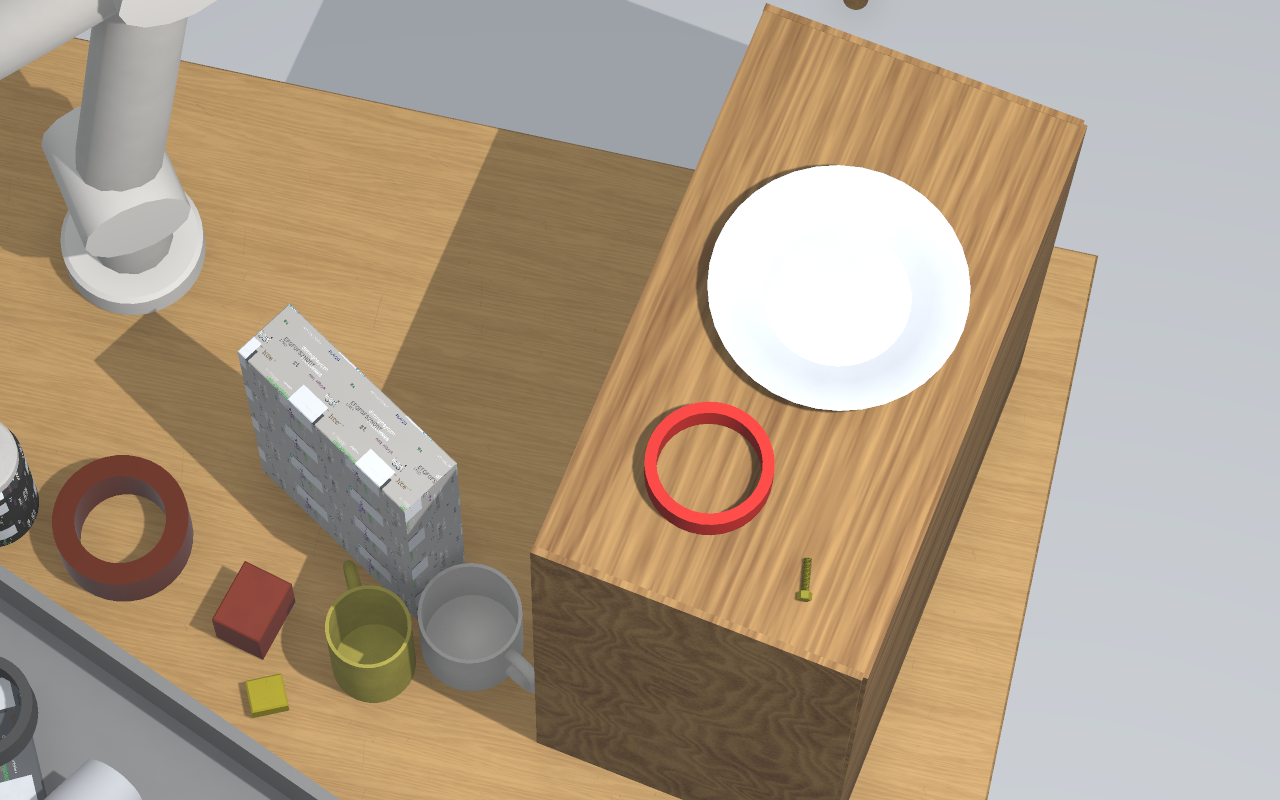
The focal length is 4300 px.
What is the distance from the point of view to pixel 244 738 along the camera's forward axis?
3.481 m

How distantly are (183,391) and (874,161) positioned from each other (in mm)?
759

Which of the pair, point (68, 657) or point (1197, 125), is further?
point (1197, 125)

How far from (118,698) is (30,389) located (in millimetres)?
286

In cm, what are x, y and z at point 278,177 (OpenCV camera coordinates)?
(-31.3, -19.3, 372.8)

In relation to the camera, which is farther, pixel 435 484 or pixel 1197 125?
pixel 1197 125

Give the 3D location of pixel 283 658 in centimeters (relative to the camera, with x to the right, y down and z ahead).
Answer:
(-29.7, 21.5, 358.2)

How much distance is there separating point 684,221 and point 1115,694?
1430 mm

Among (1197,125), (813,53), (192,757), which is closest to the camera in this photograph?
(813,53)

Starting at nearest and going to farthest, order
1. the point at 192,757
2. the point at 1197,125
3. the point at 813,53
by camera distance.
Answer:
the point at 813,53
the point at 192,757
the point at 1197,125

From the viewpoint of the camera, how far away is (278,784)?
3.516 meters

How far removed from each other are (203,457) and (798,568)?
74.9cm

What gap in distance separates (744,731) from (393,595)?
0.362 metres

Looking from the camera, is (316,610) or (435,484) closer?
(435,484)

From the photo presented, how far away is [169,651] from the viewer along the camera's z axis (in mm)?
3583

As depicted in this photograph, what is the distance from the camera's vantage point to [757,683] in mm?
3152

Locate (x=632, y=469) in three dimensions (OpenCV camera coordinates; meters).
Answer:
(-0.005, 0.050, 3.095)

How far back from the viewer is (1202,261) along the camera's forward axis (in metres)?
4.607

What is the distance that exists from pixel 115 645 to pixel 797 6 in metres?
1.478

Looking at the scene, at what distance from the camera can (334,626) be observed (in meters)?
3.525

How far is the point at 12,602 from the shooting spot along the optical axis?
140.78 inches

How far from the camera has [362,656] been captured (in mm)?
3579

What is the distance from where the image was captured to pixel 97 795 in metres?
3.440
